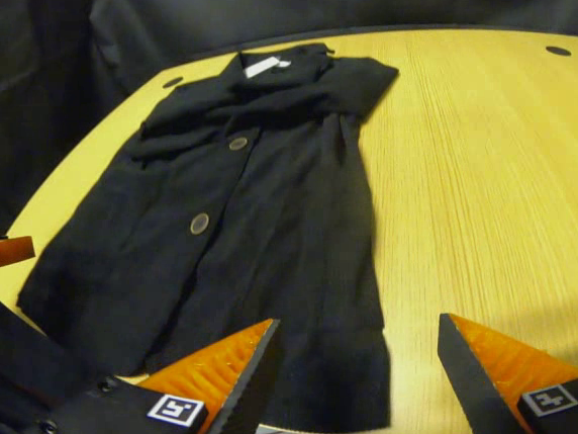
Q: For this image, determine the depth of the table near (x=569, y=199). A rough figure will do. Write numbers in words.
A: Nineteen centimetres.
Q: For this image, determine the depth of the coat near (x=233, y=219). A rough figure will do. Write numbers in words.
A: Twenty-eight centimetres.
Q: For this image, determine the depth of the surface at (x=380, y=69). A rough figure will do. Write numbers in words.
A: Forty centimetres.
Q: For this image, determine the depth of the surface at (x=387, y=259). A rough figure will do. Write numbers in words.
A: Twenty-one centimetres.
Q: For this image, determine the depth of the surface at (x=562, y=330). A rough figure will do. Write numbers in words.
A: Thirteen centimetres.
